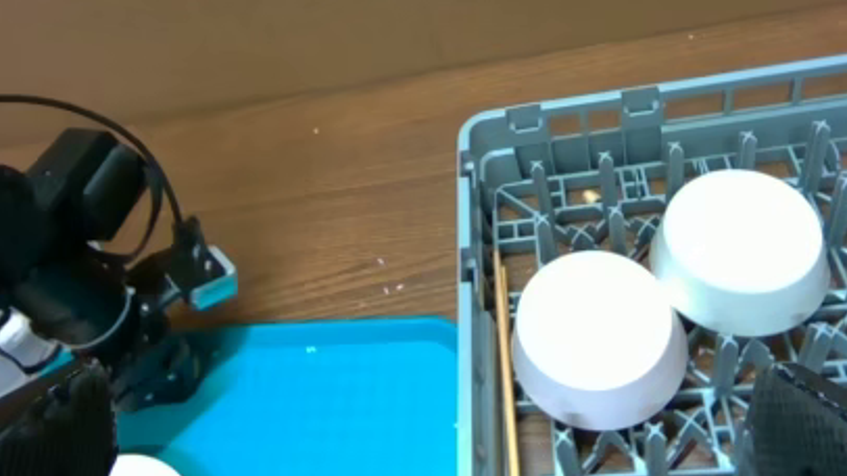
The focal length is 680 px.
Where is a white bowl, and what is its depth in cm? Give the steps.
Pixel: (597, 332)
Edges: (600, 251), (600, 429)
Apparent span = 429 − 251 = 178 px
True span ≈ 11.1 cm
Depth = focal length × true span ÷ apparent span = 680 × 11.1 ÷ 178 = 42.4 cm
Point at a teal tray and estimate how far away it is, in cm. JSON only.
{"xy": [309, 437], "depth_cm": 52.6}
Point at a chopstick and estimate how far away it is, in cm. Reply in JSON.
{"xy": [501, 274], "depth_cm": 56.0}
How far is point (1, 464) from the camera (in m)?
0.071
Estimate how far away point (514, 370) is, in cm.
50.3
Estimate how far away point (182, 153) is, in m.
0.808
